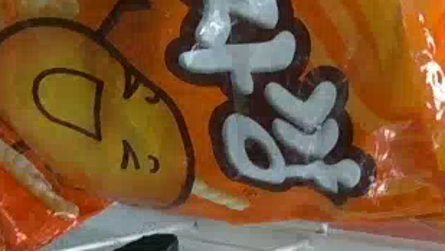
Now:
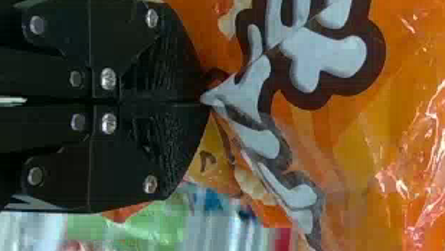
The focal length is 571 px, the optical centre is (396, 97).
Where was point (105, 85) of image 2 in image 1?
moved
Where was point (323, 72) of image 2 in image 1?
moved
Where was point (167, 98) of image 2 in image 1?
moved
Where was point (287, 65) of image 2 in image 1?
moved
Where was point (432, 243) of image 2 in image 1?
moved
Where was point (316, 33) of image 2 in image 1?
moved
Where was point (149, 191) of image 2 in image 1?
moved
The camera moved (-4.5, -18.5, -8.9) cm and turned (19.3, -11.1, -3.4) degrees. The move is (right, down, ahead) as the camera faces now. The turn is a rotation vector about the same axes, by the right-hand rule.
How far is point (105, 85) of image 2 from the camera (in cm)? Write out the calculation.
In image 1: it moved, so can't triangulate
Estimated depth ≈ 12.7 cm
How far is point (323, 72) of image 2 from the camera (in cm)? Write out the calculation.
In image 1: it moved, so can't triangulate
Estimated depth ≈ 13.6 cm
